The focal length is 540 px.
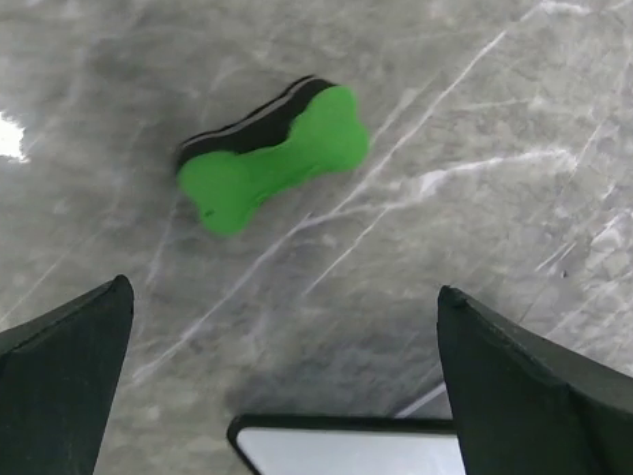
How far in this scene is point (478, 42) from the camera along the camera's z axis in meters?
0.237

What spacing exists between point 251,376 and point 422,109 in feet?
0.501

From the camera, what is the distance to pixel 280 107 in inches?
8.50

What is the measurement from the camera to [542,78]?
25.7 centimetres

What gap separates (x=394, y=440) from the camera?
0.708 feet

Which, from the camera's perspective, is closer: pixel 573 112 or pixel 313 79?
pixel 313 79

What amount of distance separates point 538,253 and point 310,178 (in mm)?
150

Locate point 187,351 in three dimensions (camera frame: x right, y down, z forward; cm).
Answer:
(-6.0, 5.3, 24.9)

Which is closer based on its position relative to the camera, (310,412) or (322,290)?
(322,290)

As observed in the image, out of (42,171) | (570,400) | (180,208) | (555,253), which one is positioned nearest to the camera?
(570,400)

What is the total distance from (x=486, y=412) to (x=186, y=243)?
152 mm

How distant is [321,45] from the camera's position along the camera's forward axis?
212mm

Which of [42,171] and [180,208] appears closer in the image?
[42,171]

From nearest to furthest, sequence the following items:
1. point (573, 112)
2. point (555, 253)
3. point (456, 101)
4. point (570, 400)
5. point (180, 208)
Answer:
point (570, 400) → point (180, 208) → point (456, 101) → point (573, 112) → point (555, 253)

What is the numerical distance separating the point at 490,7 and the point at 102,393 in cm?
21.5

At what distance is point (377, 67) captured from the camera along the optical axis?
0.737 feet

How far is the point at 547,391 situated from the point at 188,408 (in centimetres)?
21.5

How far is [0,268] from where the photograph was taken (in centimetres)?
20.3

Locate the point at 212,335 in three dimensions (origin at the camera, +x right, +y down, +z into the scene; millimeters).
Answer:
(-49, 46, 250)

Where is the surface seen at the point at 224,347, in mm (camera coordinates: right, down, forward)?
(-44, 53, 256)

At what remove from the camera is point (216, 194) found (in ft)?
0.660

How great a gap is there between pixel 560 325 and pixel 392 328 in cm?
12.4

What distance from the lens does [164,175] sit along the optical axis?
0.211 meters
